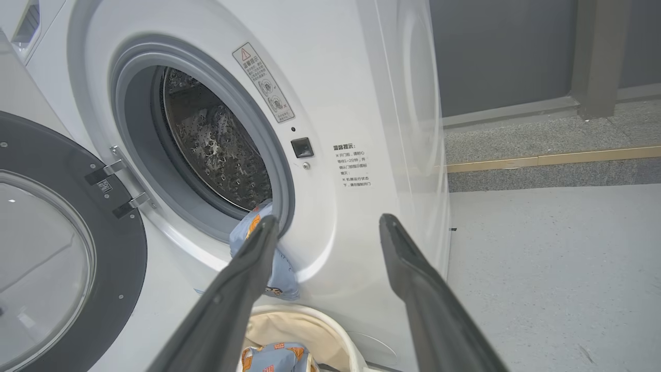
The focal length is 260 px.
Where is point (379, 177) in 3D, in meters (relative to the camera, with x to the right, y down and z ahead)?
(0.050, -0.007, 0.244)

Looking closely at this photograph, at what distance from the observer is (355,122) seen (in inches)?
8.81

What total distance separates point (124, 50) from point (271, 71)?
8.86 inches

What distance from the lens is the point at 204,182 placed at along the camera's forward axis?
1.782 feet

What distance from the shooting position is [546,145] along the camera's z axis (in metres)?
0.767

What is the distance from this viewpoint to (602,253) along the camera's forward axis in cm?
54.8

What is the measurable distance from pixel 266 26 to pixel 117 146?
41.1 cm

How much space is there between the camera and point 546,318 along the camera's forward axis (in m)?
0.480

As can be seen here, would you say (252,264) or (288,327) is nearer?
(252,264)

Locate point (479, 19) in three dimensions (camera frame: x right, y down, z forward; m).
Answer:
(0.528, -0.575, 0.859)

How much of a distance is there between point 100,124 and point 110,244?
213 mm

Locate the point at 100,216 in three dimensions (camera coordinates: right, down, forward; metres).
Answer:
(-0.395, 0.055, 0.434)

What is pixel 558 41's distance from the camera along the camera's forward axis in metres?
0.816

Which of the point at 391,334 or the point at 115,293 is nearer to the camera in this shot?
the point at 391,334

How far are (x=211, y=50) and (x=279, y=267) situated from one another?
0.983ft

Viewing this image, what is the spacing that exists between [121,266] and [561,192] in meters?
1.133

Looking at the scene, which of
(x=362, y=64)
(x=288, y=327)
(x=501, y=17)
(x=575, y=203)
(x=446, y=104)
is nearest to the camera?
(x=362, y=64)

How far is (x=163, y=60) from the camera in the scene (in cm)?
29.4

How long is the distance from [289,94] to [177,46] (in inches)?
5.68

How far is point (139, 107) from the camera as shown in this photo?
0.407m

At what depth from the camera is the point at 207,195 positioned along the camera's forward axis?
531 millimetres

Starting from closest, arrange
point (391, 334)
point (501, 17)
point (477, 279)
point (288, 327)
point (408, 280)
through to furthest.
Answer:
point (408, 280) → point (391, 334) → point (288, 327) → point (477, 279) → point (501, 17)

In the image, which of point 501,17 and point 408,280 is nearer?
point 408,280
